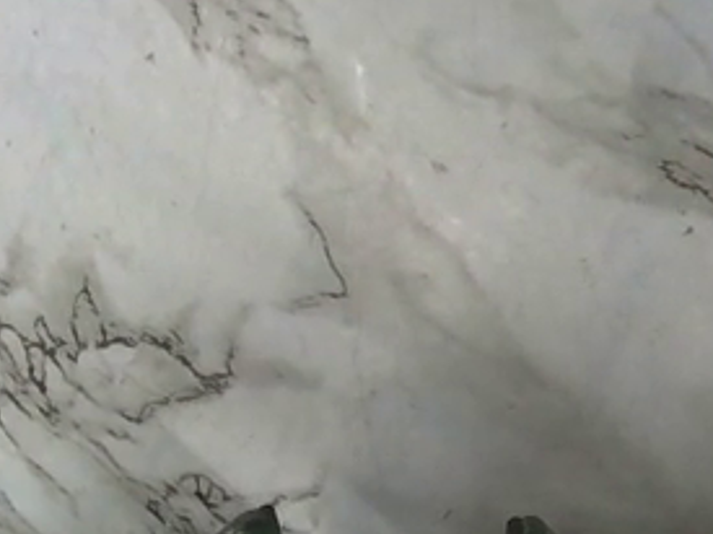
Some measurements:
**Give an estimate of the distance between the spot at pixel column 47, row 273 and the spot at pixel column 610, row 71. Answer in mm. Number only.**
100

**From where this photo was taken, how far away is the spot at pixel column 92, row 123 in mm? Number only.**
167

**what depth is the spot at pixel column 698, row 1 at
Answer in mm. Number only.**
128

